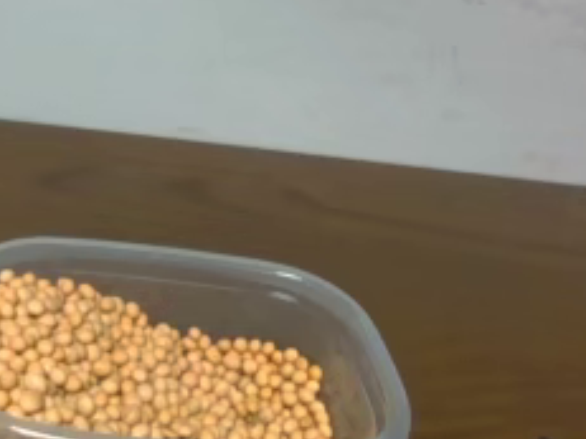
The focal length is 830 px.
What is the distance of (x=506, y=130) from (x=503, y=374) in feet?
0.93

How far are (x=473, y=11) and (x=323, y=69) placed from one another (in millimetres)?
112

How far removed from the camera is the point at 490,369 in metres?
0.47

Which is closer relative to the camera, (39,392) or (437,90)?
(39,392)

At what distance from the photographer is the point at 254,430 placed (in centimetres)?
28.5

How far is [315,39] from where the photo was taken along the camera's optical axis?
0.62 metres

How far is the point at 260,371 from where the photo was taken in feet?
1.05

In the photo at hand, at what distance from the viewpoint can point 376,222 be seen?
59.1 centimetres

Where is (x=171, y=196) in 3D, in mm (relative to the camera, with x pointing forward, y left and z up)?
(540, 80, 15)

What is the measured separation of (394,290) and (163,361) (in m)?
0.24

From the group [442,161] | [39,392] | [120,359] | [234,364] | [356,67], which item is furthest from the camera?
[442,161]

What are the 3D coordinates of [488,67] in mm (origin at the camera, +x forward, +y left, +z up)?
(670, -139, 112)

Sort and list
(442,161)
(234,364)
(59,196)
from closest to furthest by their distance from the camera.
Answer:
(234,364), (59,196), (442,161)

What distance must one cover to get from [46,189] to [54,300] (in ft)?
0.76

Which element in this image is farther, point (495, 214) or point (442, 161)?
point (442, 161)

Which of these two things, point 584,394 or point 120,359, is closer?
point 120,359

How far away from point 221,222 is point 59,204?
0.10m

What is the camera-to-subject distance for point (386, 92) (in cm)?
65.6

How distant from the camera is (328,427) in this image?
30.7cm

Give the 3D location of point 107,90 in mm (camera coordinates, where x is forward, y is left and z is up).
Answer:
(595, 135, 95)

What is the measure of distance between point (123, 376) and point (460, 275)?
31.4cm

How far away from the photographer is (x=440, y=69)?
2.167ft

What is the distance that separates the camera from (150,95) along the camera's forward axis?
60.6 centimetres
